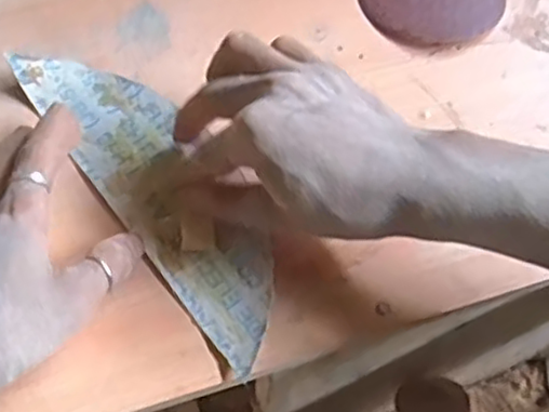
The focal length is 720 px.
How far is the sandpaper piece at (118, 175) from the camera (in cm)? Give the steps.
Opposite edges: (6, 53), (247, 379)
Real span: about 22.3 cm
Span in pixels = sqrt((247 - 6)^2 + (379 - 53)^2) = 405 px
Depth = focal length * real span / span in pixels = 720 * 22.3 / 405 = 39.6 cm
